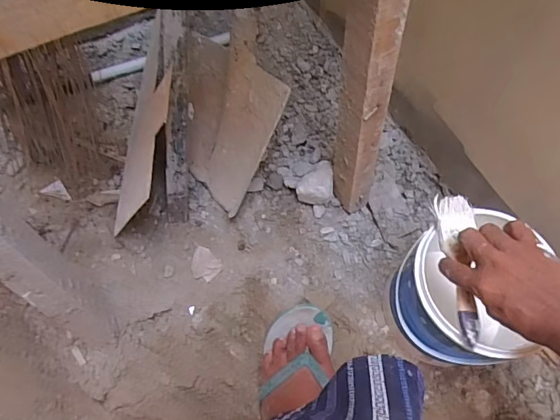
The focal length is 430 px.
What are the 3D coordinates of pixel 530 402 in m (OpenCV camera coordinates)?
(0.375, 0.289, 0.647)

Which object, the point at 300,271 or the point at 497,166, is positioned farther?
the point at 300,271

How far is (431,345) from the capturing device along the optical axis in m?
0.59

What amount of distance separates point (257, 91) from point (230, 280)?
12.19 inches

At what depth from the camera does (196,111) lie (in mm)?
771

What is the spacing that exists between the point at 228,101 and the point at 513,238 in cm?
47.0

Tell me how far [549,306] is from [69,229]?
703 millimetres

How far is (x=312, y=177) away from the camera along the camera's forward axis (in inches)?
29.19

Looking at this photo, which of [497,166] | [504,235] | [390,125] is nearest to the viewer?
[504,235]

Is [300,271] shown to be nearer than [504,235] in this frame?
No

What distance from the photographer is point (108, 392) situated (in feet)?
2.20

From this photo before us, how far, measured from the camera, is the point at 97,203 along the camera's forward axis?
0.76 m

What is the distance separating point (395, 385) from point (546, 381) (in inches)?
17.33

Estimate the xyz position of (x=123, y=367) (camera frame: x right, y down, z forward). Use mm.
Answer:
(-238, 239, 655)

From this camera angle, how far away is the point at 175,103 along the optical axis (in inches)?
25.21

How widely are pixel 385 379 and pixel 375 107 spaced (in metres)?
0.33

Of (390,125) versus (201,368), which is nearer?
(201,368)

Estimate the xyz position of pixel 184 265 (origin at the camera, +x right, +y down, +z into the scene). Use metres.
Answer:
(-0.158, 0.093, 0.716)

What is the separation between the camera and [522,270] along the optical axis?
1.441 feet

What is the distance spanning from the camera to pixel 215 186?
0.76 m

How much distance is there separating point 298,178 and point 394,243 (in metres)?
0.20

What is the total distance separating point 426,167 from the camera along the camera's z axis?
0.79m

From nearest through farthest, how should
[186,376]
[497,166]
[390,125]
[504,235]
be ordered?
[504,235], [497,166], [186,376], [390,125]
